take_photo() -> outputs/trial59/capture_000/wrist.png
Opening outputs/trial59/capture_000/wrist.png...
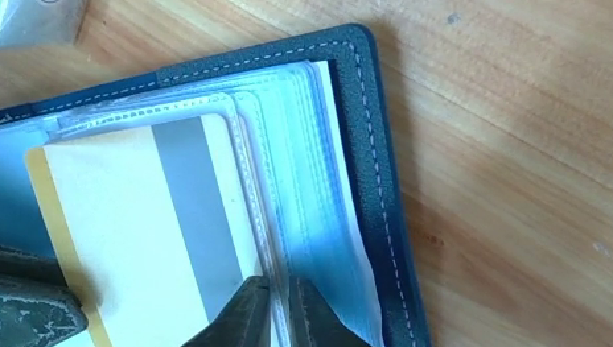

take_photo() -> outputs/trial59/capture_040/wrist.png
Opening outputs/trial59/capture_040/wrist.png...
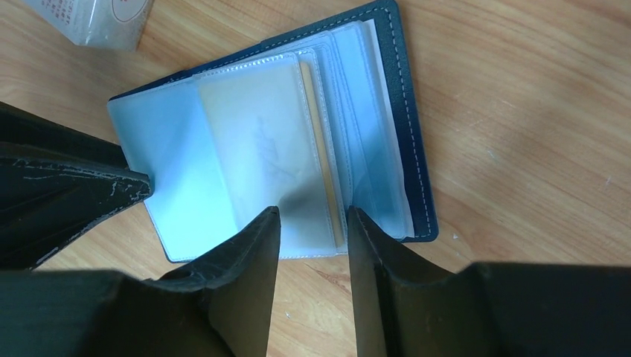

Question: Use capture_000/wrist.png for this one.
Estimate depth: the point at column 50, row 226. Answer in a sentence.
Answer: It's about 151 millimetres away.

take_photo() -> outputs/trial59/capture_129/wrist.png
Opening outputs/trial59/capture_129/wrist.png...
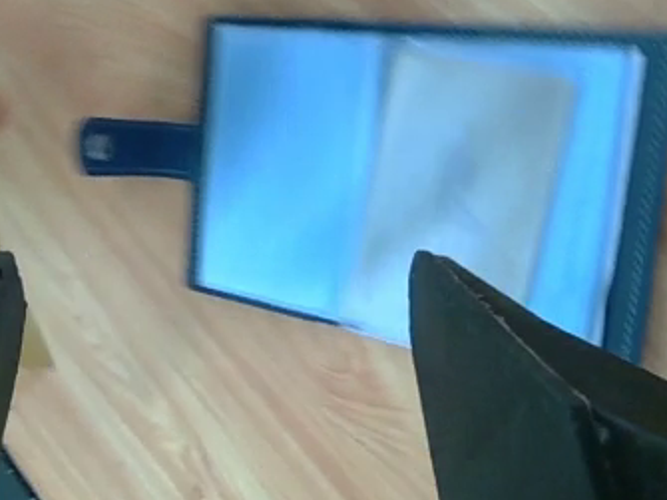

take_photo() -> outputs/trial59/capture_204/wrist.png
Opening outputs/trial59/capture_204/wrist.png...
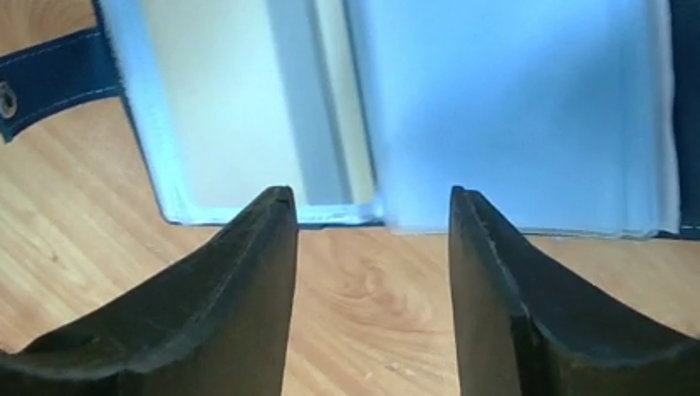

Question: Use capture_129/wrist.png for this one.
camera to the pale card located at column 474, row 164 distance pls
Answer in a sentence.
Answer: Its depth is about 266 millimetres.

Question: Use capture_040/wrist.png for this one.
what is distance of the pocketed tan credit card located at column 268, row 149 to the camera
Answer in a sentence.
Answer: I'd estimate 147 millimetres.

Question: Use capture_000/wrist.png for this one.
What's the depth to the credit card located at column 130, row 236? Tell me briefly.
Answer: Close to 147 millimetres.

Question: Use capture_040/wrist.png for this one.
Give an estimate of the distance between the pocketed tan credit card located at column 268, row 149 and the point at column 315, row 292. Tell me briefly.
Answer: Somewhere around 86 millimetres.

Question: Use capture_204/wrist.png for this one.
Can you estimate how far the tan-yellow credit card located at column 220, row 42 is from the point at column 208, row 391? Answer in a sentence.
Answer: I'd say 120 millimetres.

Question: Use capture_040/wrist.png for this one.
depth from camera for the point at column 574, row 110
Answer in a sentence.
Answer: The point at column 574, row 110 sits about 117 millimetres away.

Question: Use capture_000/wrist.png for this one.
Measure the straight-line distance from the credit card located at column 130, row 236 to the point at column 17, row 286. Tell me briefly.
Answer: Looks like 31 millimetres.

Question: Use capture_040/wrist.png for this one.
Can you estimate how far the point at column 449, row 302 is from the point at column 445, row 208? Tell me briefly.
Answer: Roughly 109 millimetres.

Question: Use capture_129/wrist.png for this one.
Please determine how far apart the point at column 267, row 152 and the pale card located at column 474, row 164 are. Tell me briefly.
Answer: Straight line: 72 millimetres.

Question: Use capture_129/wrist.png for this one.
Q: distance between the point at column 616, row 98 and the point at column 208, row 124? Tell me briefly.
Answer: Around 137 millimetres.

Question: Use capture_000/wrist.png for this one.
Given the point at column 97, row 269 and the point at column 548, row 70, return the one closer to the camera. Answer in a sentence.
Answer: The point at column 548, row 70 is closer.

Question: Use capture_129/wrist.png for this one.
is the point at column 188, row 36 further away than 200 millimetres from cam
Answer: yes

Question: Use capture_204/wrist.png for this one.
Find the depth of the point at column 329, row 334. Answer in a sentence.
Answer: I'd say 221 millimetres.

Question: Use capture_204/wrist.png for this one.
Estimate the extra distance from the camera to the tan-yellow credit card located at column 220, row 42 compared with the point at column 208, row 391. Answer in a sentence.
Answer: The tan-yellow credit card located at column 220, row 42 is farther by 103 millimetres.

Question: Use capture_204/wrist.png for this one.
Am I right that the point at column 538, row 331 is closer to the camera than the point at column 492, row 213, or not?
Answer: yes

